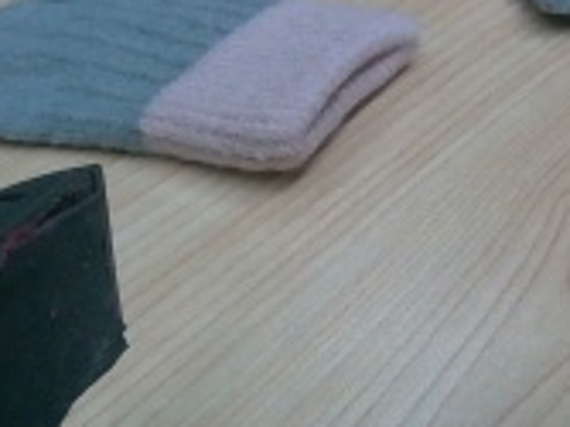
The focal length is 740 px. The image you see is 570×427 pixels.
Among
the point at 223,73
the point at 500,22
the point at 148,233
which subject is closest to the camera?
the point at 148,233

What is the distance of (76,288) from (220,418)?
0.072m

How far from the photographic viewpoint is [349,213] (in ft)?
0.629

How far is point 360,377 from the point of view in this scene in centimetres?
15.4

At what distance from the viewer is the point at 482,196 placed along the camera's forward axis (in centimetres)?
18.8

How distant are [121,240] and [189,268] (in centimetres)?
2.3

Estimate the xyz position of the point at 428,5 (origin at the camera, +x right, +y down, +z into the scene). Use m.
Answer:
(0.054, -0.078, 0.271)

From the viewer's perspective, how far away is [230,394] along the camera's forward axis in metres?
0.157

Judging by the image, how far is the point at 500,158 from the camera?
0.648ft

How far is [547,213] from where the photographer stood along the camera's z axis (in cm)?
18.0

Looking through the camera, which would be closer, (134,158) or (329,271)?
(329,271)

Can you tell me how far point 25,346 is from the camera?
80 mm

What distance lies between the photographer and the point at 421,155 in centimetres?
20.5

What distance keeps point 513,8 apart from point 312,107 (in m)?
0.107

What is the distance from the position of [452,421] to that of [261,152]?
9.0cm

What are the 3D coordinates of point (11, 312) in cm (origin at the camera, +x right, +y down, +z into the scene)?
(-2.6, 0.9, 7.8)

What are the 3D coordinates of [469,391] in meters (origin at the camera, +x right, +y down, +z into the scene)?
(0.037, 0.036, 0.146)

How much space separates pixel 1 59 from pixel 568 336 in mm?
206

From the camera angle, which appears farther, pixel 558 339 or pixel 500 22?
pixel 500 22

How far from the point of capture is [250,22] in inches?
9.61

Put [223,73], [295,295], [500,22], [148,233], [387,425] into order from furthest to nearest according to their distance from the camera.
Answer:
[500,22] → [223,73] → [148,233] → [295,295] → [387,425]

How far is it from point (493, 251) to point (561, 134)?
52 mm

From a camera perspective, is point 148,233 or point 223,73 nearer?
point 148,233
